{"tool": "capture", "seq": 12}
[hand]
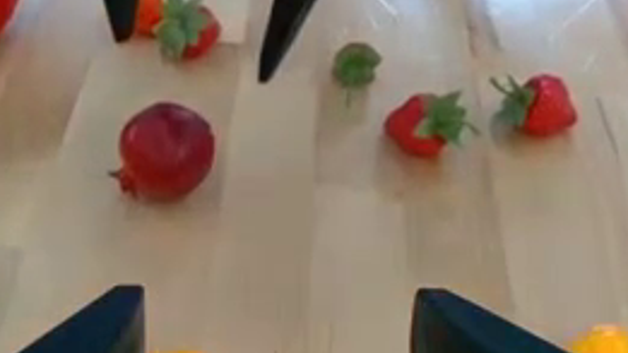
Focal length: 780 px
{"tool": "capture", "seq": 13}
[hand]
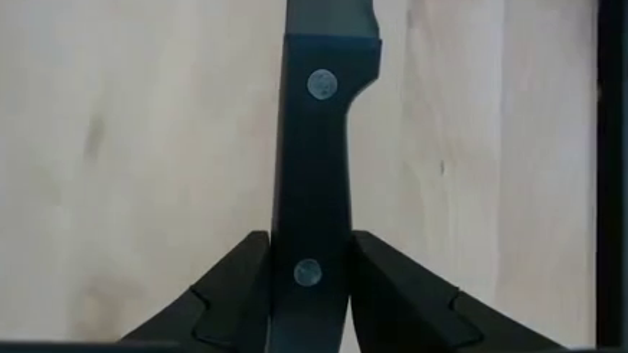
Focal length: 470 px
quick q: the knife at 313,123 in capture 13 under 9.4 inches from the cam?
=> Yes.
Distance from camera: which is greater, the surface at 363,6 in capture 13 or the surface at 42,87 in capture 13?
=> My answer is the surface at 42,87 in capture 13.
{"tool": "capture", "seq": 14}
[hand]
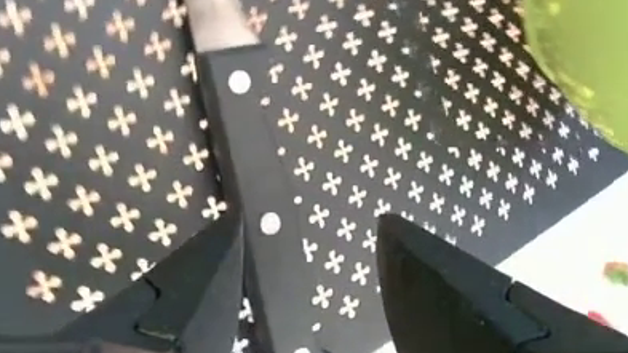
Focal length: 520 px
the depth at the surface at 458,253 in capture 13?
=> About 8.5 inches.
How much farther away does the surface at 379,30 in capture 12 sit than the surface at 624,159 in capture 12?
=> It's 2.6 inches farther away.
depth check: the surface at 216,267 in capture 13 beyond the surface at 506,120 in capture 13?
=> No.
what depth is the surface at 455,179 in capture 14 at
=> It's roughly 7.7 inches from the lens.
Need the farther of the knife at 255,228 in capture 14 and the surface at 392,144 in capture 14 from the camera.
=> The surface at 392,144 in capture 14 lies farther out.
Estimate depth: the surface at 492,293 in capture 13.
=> The camera is 8.6 inches from the surface at 492,293 in capture 13.
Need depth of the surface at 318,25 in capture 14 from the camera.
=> Roughly 6.4 inches.
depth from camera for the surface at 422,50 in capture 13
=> That's 8.8 inches.
